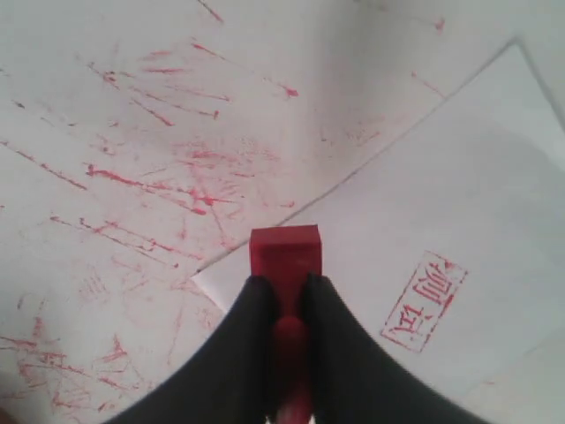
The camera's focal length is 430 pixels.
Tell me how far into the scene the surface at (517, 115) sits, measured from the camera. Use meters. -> Somewhere near 0.170 m.
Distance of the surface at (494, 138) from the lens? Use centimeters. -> 17.1 cm, roughly.
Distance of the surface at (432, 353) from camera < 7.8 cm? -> no
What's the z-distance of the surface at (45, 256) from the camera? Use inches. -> It's 6.6 in away.
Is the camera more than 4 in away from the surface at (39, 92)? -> yes
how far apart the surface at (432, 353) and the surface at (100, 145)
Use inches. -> It comes to 6.2 in.
